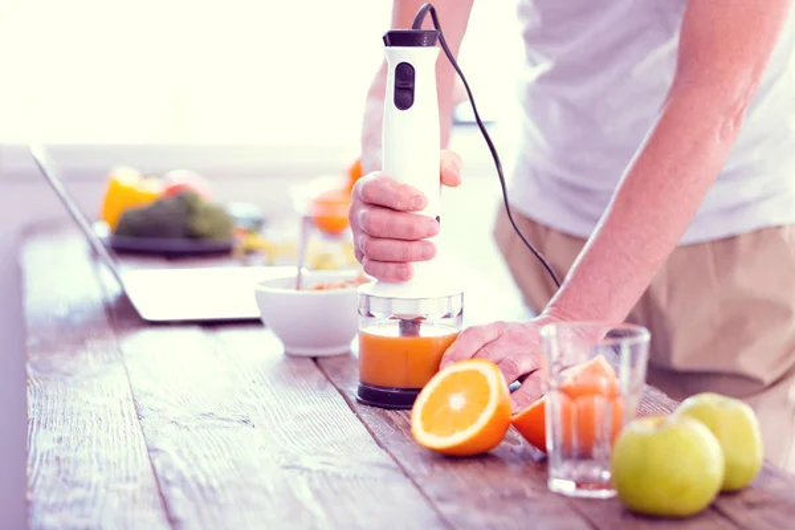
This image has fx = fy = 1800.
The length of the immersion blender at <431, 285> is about 0.34 m.
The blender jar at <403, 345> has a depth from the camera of 1.55 m.
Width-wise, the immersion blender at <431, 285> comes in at 0.07 m.
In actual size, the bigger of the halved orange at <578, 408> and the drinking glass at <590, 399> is the drinking glass.
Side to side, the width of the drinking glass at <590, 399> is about 0.07 m.
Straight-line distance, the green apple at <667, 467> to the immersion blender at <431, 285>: 0.35 m.
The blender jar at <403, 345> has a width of 0.08 m.
